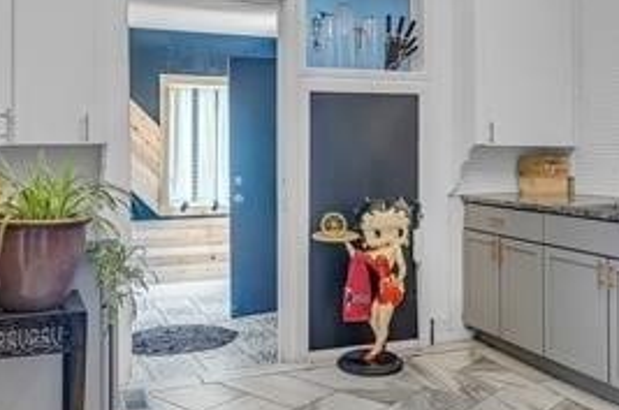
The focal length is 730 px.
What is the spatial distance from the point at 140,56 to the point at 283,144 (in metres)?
3.81

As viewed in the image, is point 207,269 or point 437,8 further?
point 207,269

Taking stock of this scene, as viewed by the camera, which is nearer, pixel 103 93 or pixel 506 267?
pixel 103 93

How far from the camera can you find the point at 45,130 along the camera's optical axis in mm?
3303

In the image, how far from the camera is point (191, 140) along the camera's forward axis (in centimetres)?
772

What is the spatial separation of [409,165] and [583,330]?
1.41 m

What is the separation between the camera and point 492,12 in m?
4.19

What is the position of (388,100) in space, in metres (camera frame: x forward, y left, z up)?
(4.33, -0.48, 0.63)

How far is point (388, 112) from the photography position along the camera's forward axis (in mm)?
4336

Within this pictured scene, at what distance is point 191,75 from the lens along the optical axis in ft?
25.0

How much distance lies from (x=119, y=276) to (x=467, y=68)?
2605 millimetres

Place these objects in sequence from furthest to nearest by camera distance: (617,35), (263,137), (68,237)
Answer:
(263,137), (617,35), (68,237)

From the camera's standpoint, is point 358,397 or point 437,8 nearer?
point 358,397

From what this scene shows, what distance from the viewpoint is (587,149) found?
4366 mm

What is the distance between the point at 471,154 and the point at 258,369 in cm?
177

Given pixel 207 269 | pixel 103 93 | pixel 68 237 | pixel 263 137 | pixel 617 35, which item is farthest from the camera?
pixel 207 269

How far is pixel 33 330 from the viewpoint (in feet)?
7.05

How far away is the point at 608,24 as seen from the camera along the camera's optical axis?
416 centimetres

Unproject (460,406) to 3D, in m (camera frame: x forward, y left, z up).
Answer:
(3.50, -0.72, -0.95)

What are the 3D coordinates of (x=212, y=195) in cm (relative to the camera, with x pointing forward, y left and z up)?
(781, 100, 11)

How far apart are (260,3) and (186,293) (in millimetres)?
2918

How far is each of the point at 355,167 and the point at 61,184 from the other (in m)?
2.33

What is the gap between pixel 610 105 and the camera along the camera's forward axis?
4.19m
